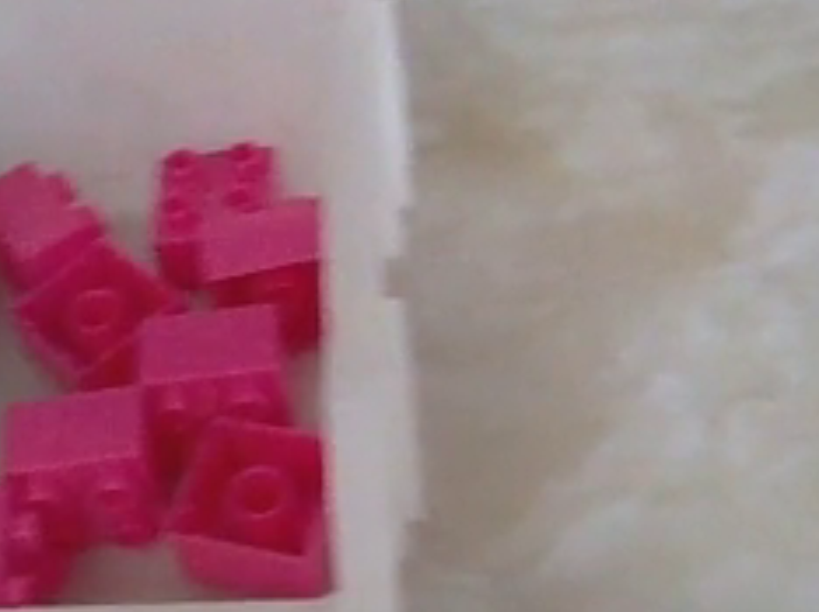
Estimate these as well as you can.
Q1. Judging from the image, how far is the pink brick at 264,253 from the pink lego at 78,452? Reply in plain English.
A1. Around 66 mm.

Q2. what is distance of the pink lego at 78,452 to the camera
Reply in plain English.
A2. 293 mm, roughly.

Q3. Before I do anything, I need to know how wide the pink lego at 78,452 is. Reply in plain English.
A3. Around 31 mm across.

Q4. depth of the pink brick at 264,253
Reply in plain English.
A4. The camera is 319 mm from the pink brick at 264,253.

